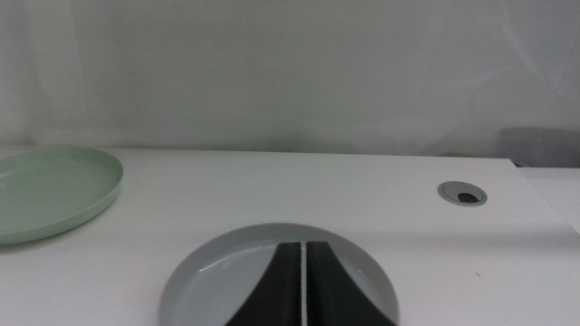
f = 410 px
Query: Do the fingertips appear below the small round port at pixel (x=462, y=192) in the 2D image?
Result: yes
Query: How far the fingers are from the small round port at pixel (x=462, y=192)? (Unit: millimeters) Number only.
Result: 445
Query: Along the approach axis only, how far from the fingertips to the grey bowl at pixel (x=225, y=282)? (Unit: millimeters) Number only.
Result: 191
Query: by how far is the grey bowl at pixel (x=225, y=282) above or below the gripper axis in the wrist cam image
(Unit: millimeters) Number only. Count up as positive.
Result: -142
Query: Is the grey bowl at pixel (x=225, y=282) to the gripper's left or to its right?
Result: left
